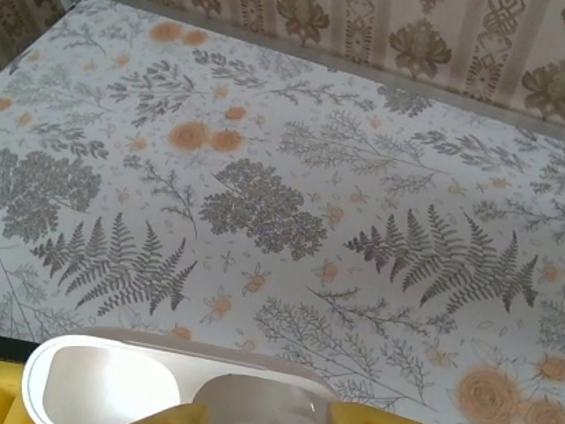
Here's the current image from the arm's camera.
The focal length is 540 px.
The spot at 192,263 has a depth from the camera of 47 centimetres.
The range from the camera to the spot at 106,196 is 52 centimetres.
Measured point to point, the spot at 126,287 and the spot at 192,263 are 6 centimetres apart.
